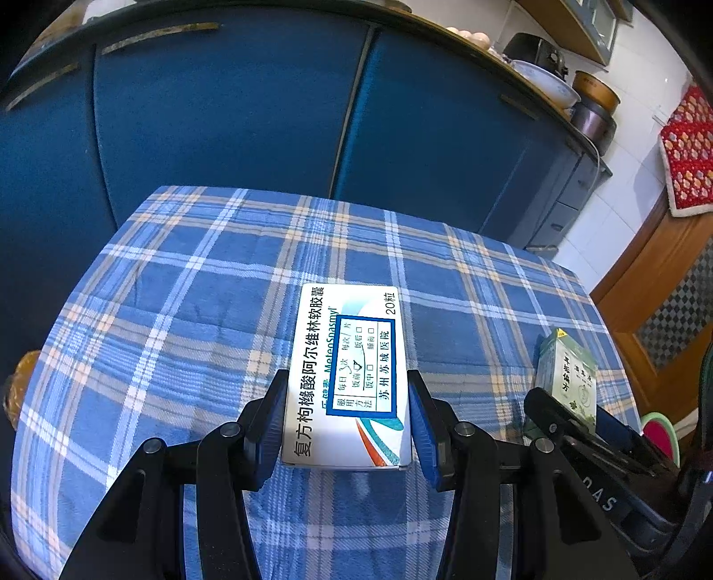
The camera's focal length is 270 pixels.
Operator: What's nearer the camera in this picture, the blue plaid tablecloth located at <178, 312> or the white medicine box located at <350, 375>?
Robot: Closer: the white medicine box
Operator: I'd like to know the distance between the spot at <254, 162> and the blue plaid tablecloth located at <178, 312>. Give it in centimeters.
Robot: Just about 29.3 cm.
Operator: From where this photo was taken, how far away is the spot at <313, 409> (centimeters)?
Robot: Close to 10.0 cm.
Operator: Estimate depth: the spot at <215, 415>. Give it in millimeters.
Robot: 115 mm or so.
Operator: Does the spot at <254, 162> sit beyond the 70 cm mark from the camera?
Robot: no
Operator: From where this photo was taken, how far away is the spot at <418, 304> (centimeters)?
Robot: The spot at <418, 304> sits about 19.1 cm away.
